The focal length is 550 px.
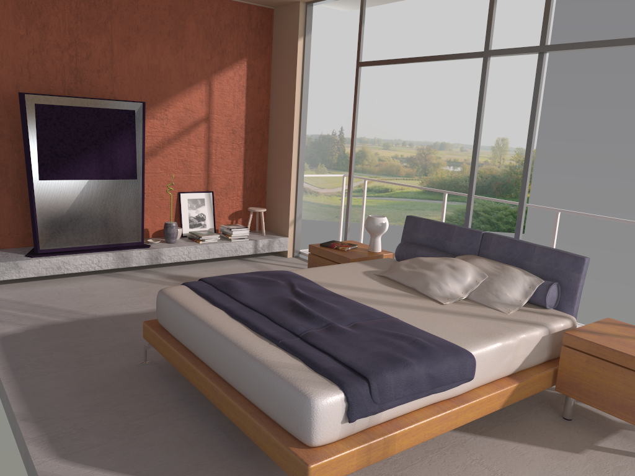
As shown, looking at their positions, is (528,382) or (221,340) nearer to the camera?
(221,340)

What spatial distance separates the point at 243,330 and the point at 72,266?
10.7 feet

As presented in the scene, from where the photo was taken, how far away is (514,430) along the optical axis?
3269 millimetres

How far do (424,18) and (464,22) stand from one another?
5.39 feet

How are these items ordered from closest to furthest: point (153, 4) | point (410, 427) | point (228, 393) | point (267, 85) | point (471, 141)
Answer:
point (410, 427) → point (228, 393) → point (153, 4) → point (267, 85) → point (471, 141)

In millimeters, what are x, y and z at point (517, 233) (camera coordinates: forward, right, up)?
(4622, 1681, 39)

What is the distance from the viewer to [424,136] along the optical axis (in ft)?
76.6

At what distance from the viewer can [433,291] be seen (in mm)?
3861

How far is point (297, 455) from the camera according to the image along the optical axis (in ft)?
7.78

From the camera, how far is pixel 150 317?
4.77 m

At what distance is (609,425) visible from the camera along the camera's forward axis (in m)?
3.39

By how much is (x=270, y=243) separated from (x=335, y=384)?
4.59 m

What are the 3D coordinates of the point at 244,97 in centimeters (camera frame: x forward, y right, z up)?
(702, -93, 179)

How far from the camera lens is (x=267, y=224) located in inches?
296

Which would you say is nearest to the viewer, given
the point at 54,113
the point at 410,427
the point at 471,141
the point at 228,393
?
the point at 410,427

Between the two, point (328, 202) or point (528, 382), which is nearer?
point (528, 382)

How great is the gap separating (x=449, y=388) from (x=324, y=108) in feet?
70.2

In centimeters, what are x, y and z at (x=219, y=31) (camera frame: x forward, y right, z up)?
(664, -119, 249)

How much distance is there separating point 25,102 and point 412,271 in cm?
397

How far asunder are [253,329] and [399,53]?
21628mm

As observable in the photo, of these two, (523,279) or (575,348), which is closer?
(575,348)

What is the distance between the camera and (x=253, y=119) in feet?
23.5

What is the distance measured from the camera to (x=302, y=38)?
22.0ft
